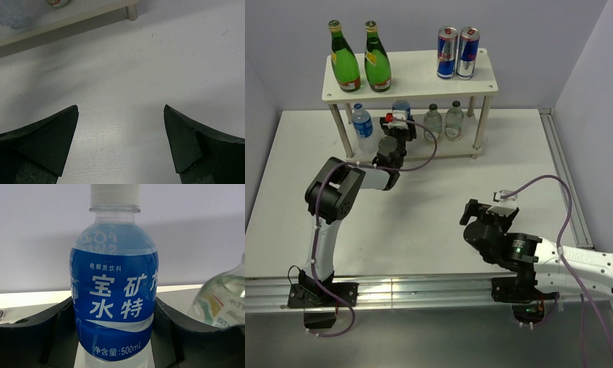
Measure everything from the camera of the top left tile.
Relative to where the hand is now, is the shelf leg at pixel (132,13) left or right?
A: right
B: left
A
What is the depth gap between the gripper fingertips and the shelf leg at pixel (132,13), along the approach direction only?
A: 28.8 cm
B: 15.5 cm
A
